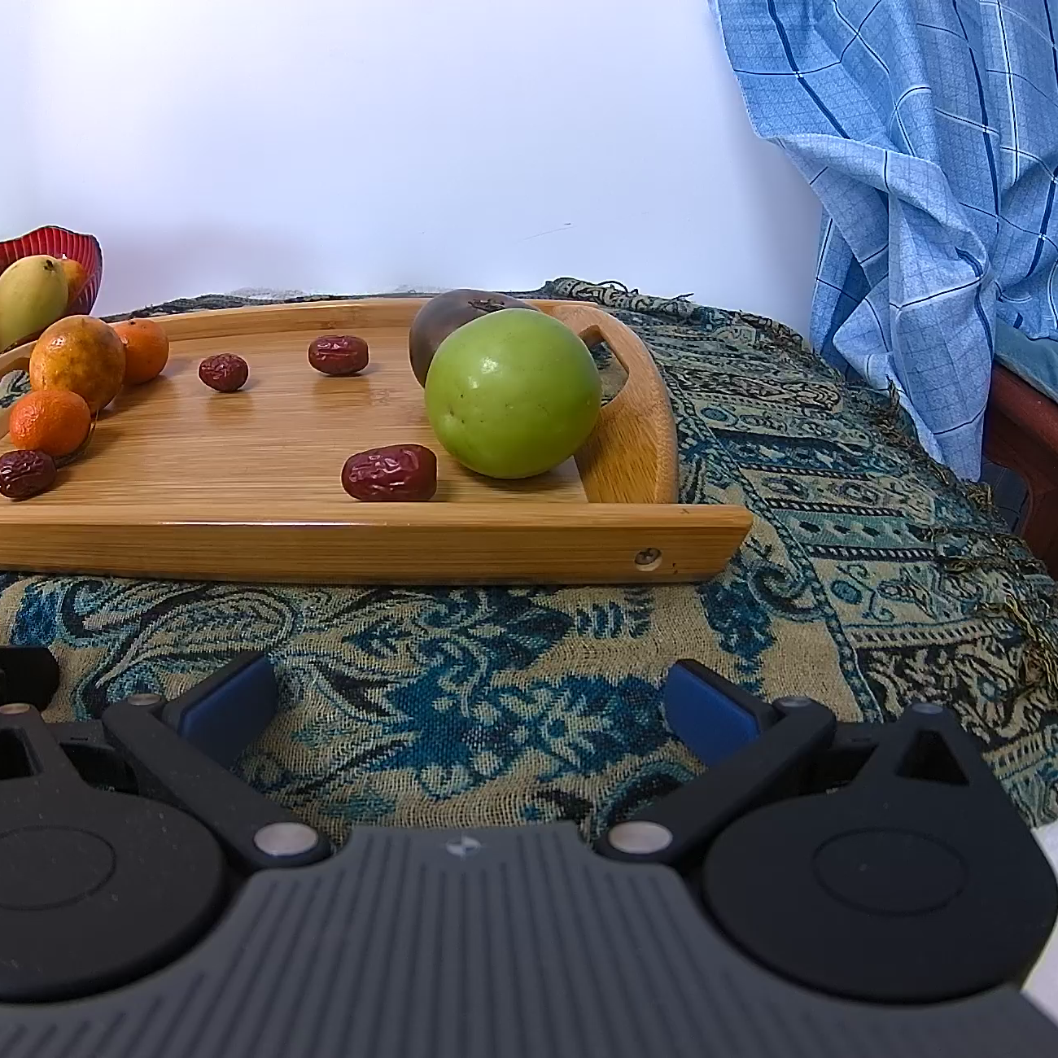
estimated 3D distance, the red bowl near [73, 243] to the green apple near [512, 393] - 546 millimetres
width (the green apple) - 57 millimetres
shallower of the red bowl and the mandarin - The mandarin
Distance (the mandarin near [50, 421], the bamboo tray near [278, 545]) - 139 millimetres
